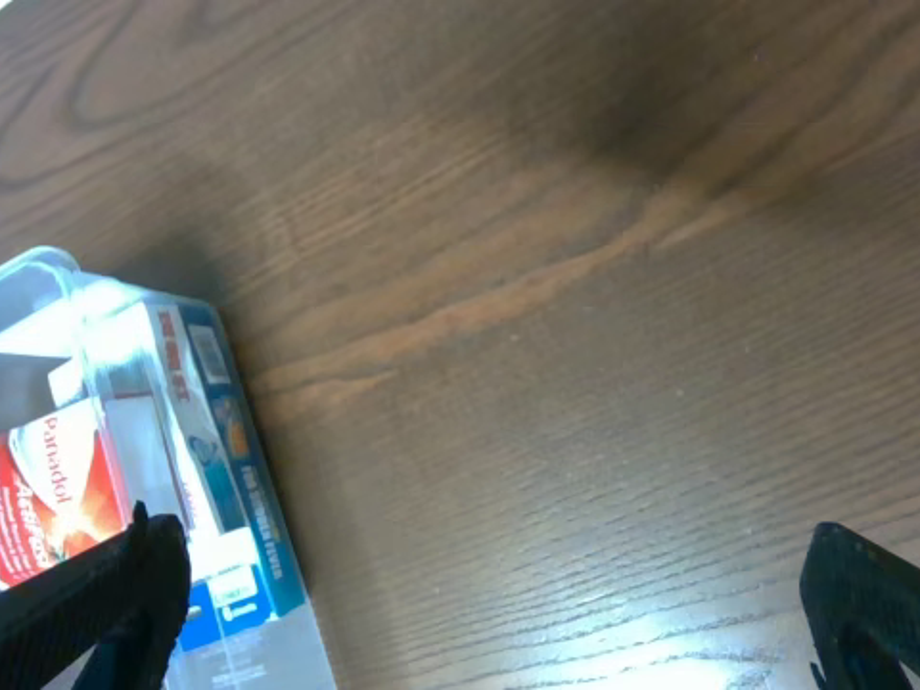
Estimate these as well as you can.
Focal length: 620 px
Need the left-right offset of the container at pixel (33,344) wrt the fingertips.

Left: 243 mm.

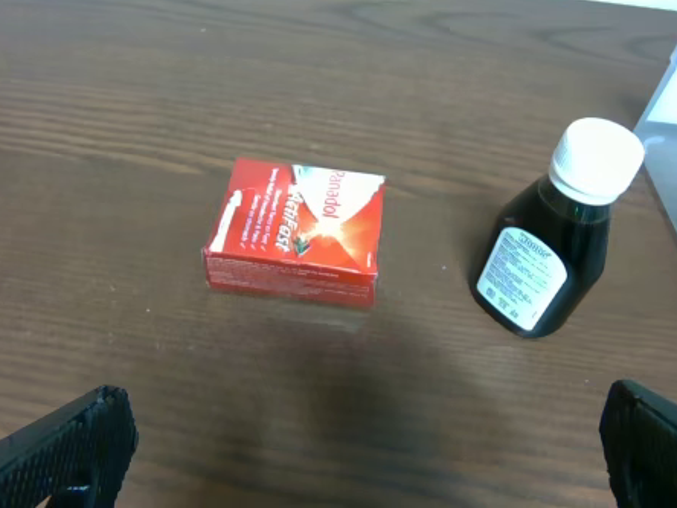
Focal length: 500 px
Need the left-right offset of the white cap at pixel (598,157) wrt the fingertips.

Right: 90 mm.

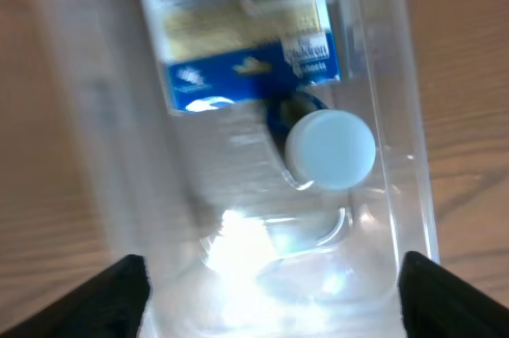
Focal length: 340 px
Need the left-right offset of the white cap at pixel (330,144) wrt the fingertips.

Right: 24 mm.

